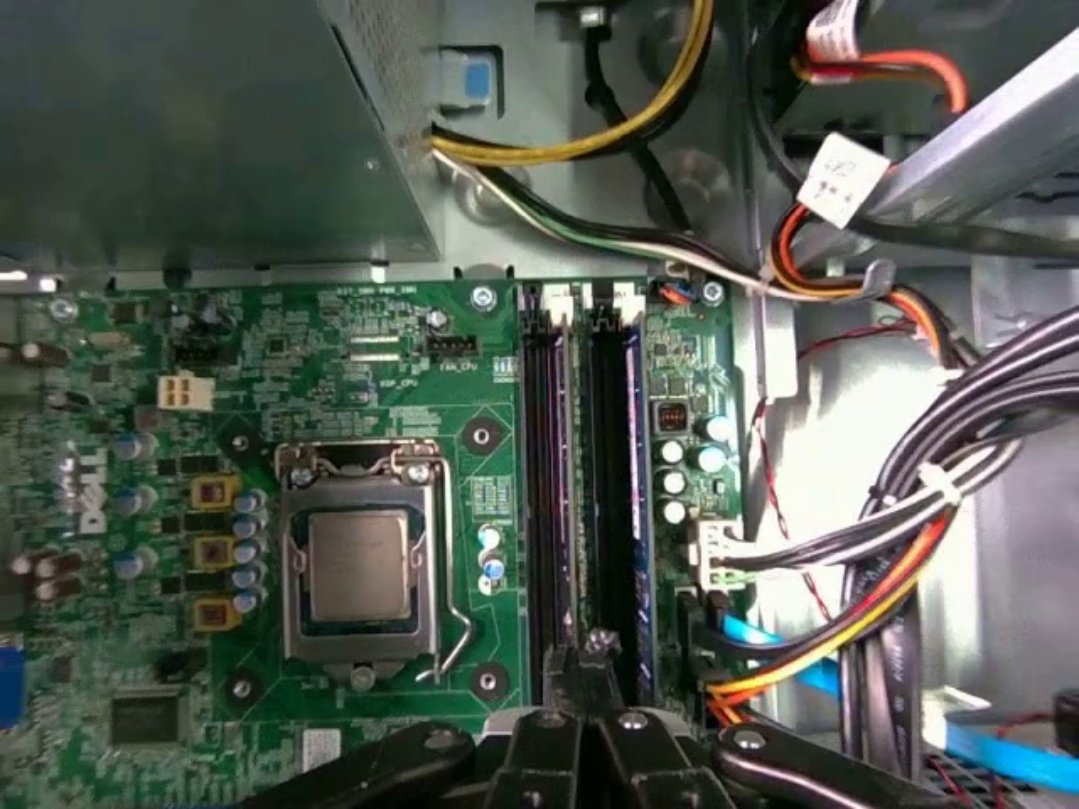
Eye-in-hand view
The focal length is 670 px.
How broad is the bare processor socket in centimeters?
3.0 cm.

